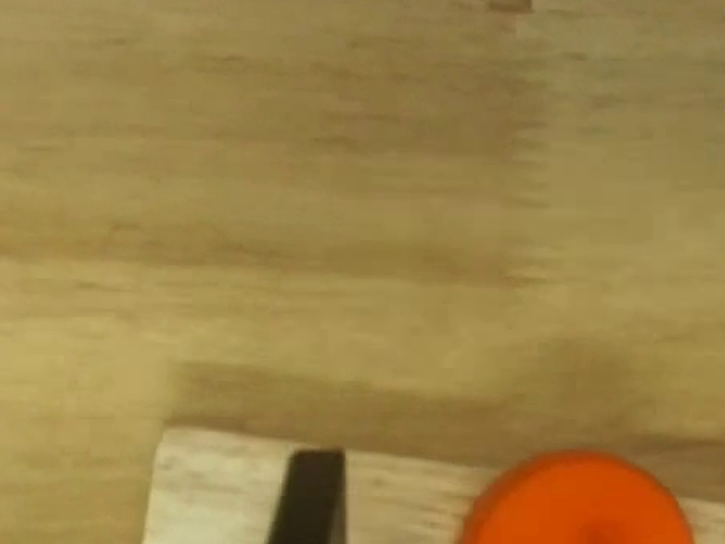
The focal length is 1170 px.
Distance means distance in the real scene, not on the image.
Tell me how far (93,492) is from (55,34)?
0.072 meters

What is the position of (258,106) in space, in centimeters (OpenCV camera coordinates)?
(-1.6, -2.6, 19.0)

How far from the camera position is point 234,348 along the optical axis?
0.190 m

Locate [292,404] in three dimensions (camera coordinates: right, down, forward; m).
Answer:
(-0.011, 0.022, 0.190)

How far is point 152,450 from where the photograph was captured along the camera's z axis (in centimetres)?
18.9

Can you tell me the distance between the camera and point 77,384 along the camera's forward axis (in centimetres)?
18.8

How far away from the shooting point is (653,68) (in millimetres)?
195

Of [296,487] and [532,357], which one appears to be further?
[532,357]

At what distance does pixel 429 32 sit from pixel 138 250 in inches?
2.28

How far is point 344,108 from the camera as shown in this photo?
191 millimetres

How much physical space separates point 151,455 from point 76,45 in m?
0.065

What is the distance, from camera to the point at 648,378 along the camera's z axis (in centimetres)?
19.5

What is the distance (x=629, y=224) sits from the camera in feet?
0.639

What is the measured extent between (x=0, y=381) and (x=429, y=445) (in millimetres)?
69

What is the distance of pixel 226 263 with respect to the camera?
0.621 ft

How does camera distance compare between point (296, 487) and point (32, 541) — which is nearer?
point (296, 487)

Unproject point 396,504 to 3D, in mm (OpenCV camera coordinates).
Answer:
(6, 38, 189)

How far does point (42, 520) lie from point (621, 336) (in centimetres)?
9.9

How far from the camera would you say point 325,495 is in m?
0.140

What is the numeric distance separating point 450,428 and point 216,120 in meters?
0.062
